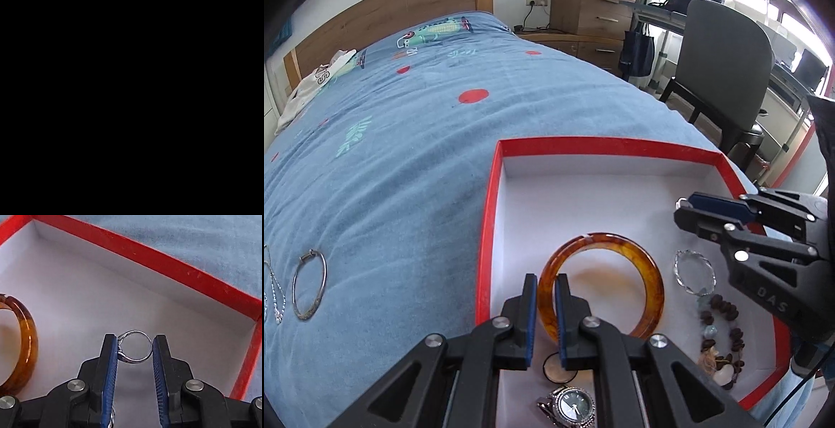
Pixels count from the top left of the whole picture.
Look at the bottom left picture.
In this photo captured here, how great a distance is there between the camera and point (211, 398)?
7.2 cm

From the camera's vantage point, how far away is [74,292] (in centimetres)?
15.9

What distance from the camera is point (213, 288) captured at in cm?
12.0

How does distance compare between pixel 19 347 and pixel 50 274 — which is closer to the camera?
pixel 19 347

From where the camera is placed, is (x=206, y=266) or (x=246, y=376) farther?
(x=206, y=266)

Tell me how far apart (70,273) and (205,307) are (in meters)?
0.100

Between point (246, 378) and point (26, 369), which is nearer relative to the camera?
point (246, 378)

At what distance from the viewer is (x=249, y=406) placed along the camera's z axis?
70mm

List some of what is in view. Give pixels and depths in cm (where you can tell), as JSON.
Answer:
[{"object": "red box", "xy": [152, 252], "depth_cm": 12.8}, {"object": "silver ring", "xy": [135, 335]}]

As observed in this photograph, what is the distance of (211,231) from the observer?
7.35 inches

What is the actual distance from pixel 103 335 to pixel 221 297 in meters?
0.074

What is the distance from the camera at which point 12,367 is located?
0.439 feet

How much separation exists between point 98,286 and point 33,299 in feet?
0.163

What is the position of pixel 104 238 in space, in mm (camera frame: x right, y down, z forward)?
(-18, -53, 141)

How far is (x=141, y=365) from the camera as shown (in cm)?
13.2

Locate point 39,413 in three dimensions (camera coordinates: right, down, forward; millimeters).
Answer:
(-30, 32, 68)

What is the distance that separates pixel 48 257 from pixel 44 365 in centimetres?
9.0

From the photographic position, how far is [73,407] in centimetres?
7.3
